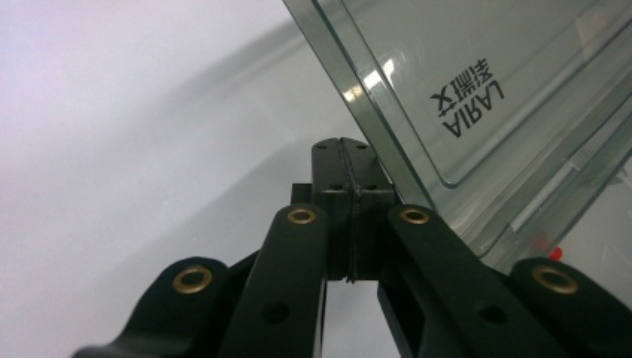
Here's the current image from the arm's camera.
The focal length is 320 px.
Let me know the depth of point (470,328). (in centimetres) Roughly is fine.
5
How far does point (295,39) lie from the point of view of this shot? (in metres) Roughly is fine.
0.13
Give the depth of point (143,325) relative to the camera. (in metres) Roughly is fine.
0.05
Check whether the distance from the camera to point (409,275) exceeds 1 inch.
yes
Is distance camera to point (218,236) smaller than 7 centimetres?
no
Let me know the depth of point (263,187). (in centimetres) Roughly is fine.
11
